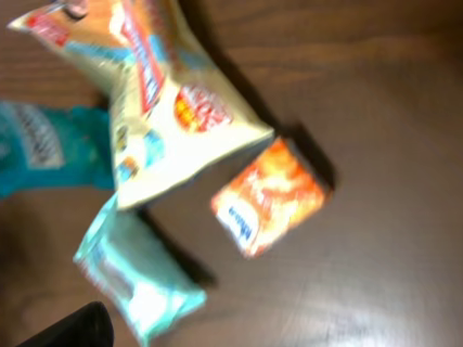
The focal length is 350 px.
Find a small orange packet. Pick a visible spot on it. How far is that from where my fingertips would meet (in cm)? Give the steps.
Where the fingertips would meet: at (276, 322), depth ≈ 9.5 cm
Small orange packet: at (277, 193), depth ≈ 23.5 cm
Forward = object depth − fingertip depth = 23.5 − 9.5 = 14.0 cm
Right of the fingertips ≈ 0.0 cm
Down from the fingertips ≈ -3.5 cm
Distance = √(forward² + right² + down²) = √(14.0² + 0.0² + (-3.5)²) = 14.4 cm
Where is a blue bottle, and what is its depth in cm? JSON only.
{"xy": [12, 146], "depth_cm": 22.4}
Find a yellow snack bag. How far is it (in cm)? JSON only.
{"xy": [185, 120], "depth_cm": 23.8}
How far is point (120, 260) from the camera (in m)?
0.28
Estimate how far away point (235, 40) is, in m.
0.27
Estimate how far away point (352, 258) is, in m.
0.25
